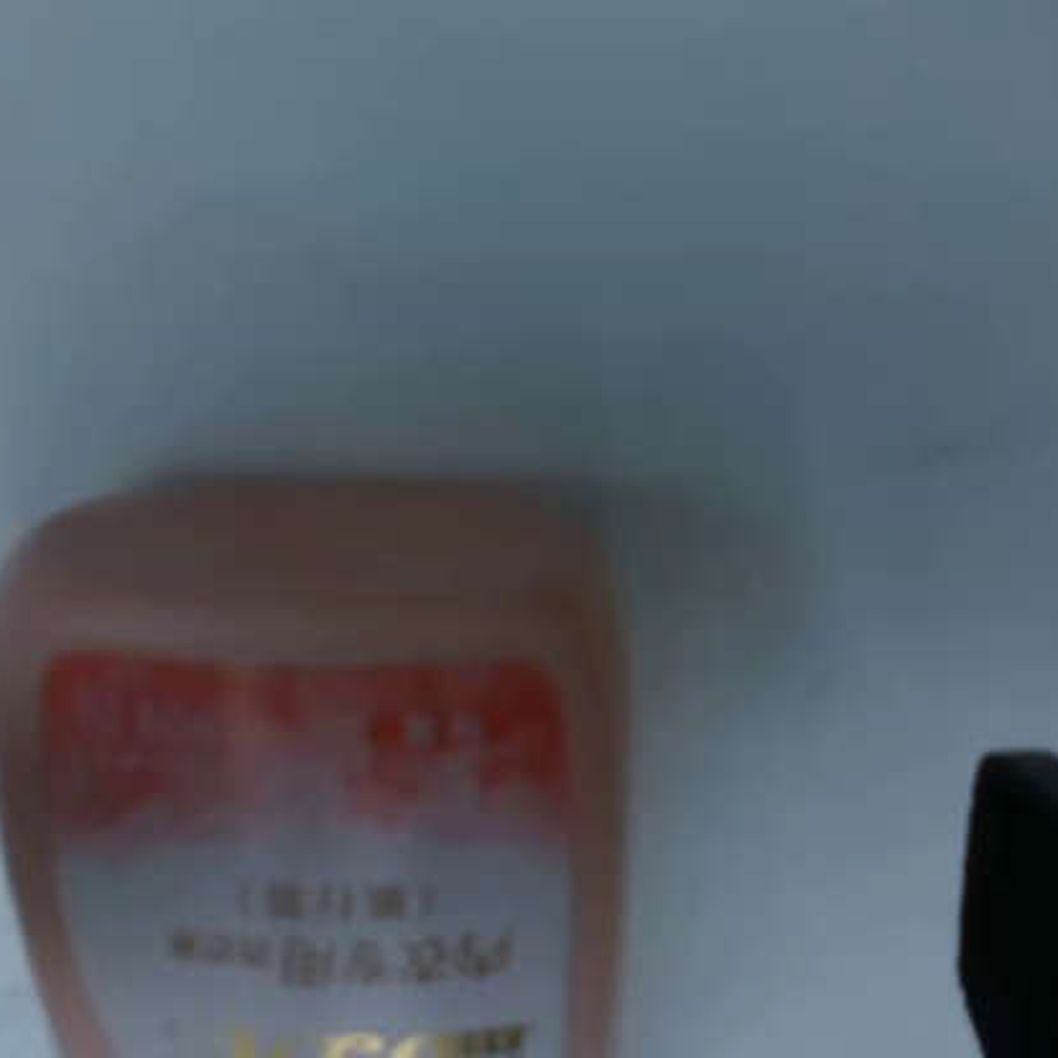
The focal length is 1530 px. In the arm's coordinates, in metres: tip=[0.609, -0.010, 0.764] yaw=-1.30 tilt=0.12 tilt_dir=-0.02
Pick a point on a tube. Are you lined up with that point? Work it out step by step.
Tube: at (309, 755)
Where the gripper would land: (413, 851)
Error right in the picture ≈ -0.008 m
Error up in the picture ≈ 0.008 m
Picture right, in the arm's axes = (cos(yaw), sin(yaw)) = (cos(-1.30), sin(-1.30)) = (0.267, -0.964)
Picture up, in the arm's axes = (-sin(yaw), cos(yaw)) = (0.964, 0.267)
Move = error right × picture right + error up × picture up = -0.008 × (0.267, -0.964) + 0.008 × (0.964, 0.267) = (0.006, 0.010) m
Goal = tip + move = (0.609, -0.010) + (0.006, 0.010) = (0.615, 0.000) m
Distance to move = √(0.006² + 0.010²) = 0.012 m
Lined up (within 0.02 m)? 0.012 < 0.02, so yes
